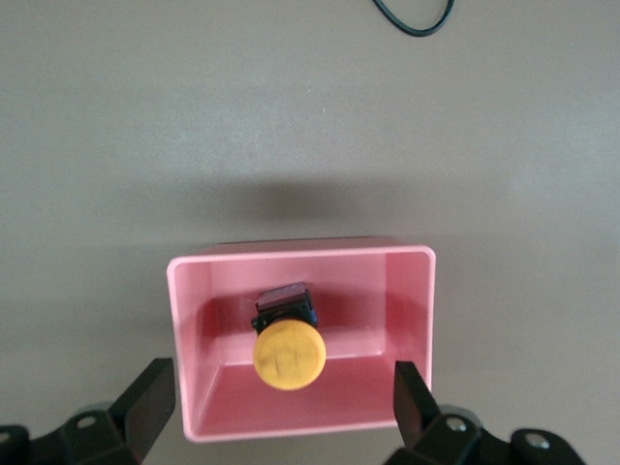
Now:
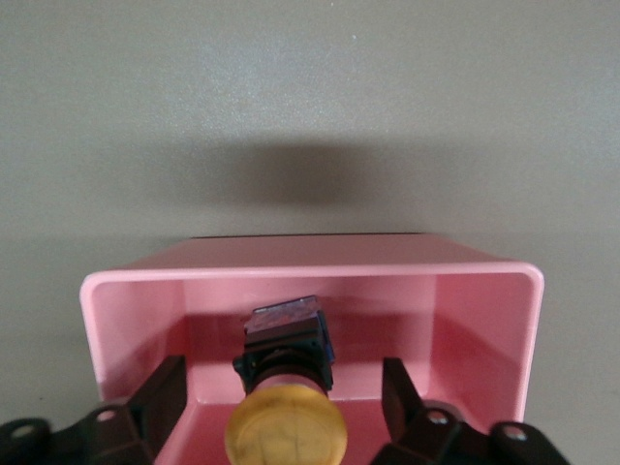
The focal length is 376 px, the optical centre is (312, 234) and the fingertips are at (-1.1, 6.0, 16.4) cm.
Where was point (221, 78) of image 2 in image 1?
[237, 137]
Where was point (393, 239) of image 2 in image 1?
[353, 239]
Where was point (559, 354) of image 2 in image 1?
[474, 319]
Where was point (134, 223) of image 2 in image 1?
[177, 234]
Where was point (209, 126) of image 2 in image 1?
[229, 168]
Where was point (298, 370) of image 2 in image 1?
[295, 318]
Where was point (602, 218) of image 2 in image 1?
[494, 223]
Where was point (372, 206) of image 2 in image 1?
[340, 220]
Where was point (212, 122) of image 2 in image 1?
[231, 165]
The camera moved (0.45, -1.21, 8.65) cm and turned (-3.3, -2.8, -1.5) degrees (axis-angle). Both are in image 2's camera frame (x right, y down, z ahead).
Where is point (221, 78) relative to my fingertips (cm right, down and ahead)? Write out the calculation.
Match in image 1: (237, 137)
Lens distortion: small
Corrected for the turn = (237, 137) rotated by (3.3, 2.8, 1.5) degrees = (258, 113)
Shift in x = 258 - 221 = 37 px
Pixels from centre = 258 - 312 = -54 px
Depth = (focal length * move right - pixels from centre * move ahead) / shift = (376 * 0.45 - (-54) * 8.65) / 37 = (169.2 - (-467.1)) / 37 = 636.3 / 37 = 17.2 cm
Right of the camera = (x - centre x) * depth / focal length = (221 - 312) * 17.2 / 376 = -4.2 cm
Down from the camera = (y - centre y) * depth / focal length = (78 - 234) * 17.2 / 376 = -7.1 cm
Offset = (right, down, depth) - fingertips = (-4.2, -7.1, 17.2) - (-1.1, 6.0, 16.4) = (-3.1, -13.1, 0.8) cm
Between the fingers? no
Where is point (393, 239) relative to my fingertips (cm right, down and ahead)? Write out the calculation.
Match in image 1: (353, 239)
Lens distortion: small
Corrected for the turn = (353, 239) rotated by (3.3, 2.8, 1.5) degrees = (372, 219)
Shift in x = 372 - 393 = -21 px
Pixels from centre = 372 - 312 = 60 px
Depth = (focal length * move right - pixels from centre * move ahead) / shift = (376 * 0.45 - 60 * 8.65) / (-21) = (169.2 - 519) / (-21) = -349.8 / (-21) = 16.7 cm
Right of the camera = (x - centre x) * depth / focal length = (393 - 312) * 16.7 / 376 = 3.6 cm
Down from the camera = (y - centre y) * depth / focal length = (239 - 234) * 16.7 / 376 = 0.2 cm
Offset = (right, down, depth) - fingertips = (3.6, 0.2, 16.7) - (-1.1, 6.0, 16.4) = (4.7, -5.8, 0.3) cm
Between the fingers? no
